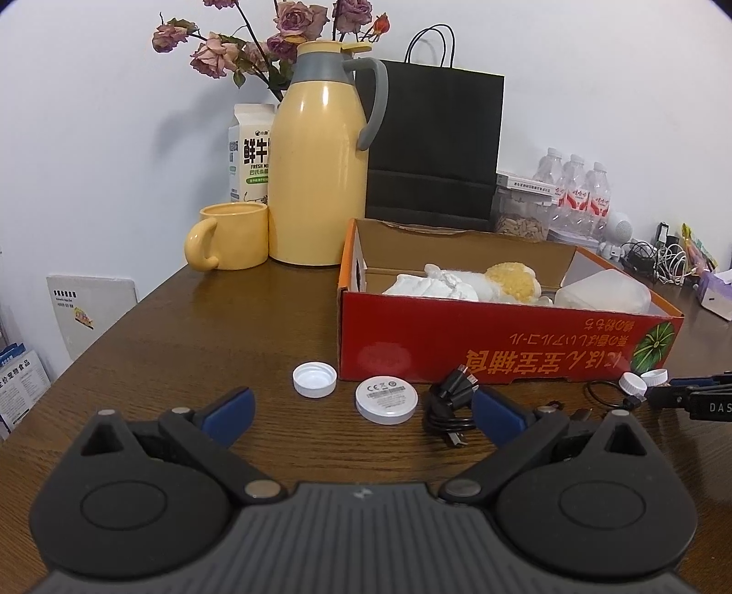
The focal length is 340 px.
Operator: From this vantage point, how far off is point [432, 417] (centimeters)?
Robot: 19.9
Operator: please estimate depth for point [293, 419]
[centimeters]
Robot: 20.4
Operator: How far do you reckon point [319, 337] is from point [293, 419] (centimeters)?
Robot: 10.1
Operator: Need depth of point [225, 269] from the camera. [centimeters]
Robot: 42.4
